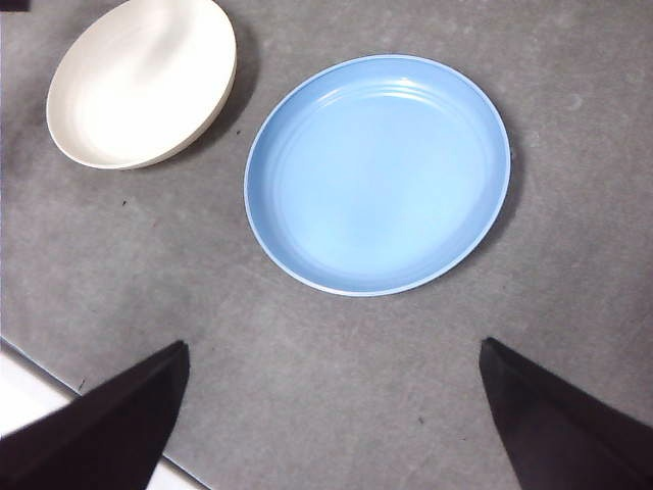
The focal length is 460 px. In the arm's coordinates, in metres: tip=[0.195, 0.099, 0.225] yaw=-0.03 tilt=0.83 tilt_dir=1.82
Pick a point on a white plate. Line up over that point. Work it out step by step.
White plate: at (143, 83)
Going straight down, the gripper lands at: (422, 411)
Error right in the image ≈ -0.247 m
Error up in the image ≈ 0.303 m
Image right, in the arm's axes = (cos(yaw), sin(yaw)) = (cos(-0.03), sin(-0.03)) = (1.000, -0.030)
Image up, in the arm's axes = (-sin(yaw), cos(yaw)) = (0.030, 1.000)
Move = error right × image right + error up × image up = -0.247 × (1.000, -0.030) + 0.303 × (0.030, 1.000) = (-0.238, 0.310) m
Target = tip + move = (0.195, 0.099) + (-0.238, 0.310) = (-0.043, 0.409) m
Length of the move = √((-0.238)² + 0.310²) = 0.391 m
Lined up to begin with (within 0.02 m)? 0.391 ≥ 0.02, so no
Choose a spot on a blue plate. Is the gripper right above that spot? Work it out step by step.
Blue plate: at (377, 173)
Going straight down, the gripper lands at: (422, 411)
Error right in the image ≈ -0.022 m
Error up in the image ≈ 0.175 m
Image right, in the arm's axes = (cos(yaw), sin(yaw)) = (cos(-0.03), sin(-0.03)) = (1.000, -0.030)
Image up, in the arm's axes = (-sin(yaw), cos(yaw)) = (0.030, 1.000)
Move = error right × image right + error up × image up = -0.022 × (1.000, -0.030) + 0.175 × (0.030, 1.000) = (-0.017, 0.176) m
Target = tip + move = (0.195, 0.099) + (-0.017, 0.176) = (0.178, 0.275) m
Length of the move = √((-0.017)² + 0.176²) = 0.177 m
Lined up (within 0.02 m)? 0.177 ≥ 0.02, so no
